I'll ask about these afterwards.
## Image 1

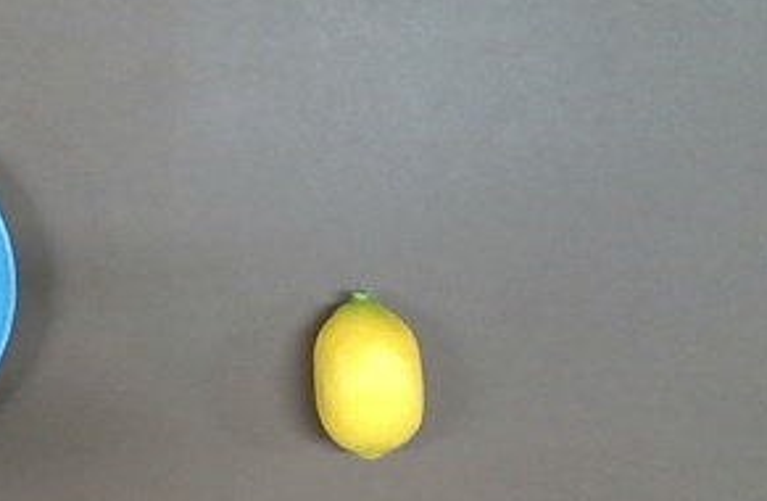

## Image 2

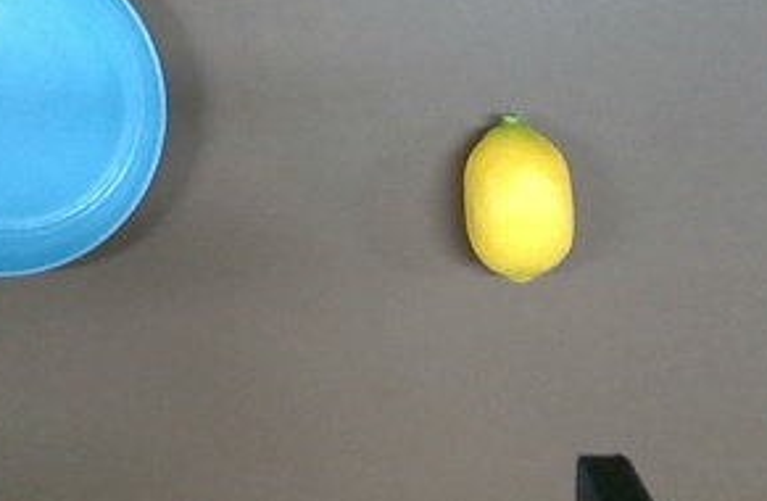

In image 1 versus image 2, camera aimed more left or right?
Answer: right
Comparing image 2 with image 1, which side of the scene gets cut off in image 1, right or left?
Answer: left
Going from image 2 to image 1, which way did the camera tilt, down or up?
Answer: up
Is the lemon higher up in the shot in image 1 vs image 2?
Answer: no
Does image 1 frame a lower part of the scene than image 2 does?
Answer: no
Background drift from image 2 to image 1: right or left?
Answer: left
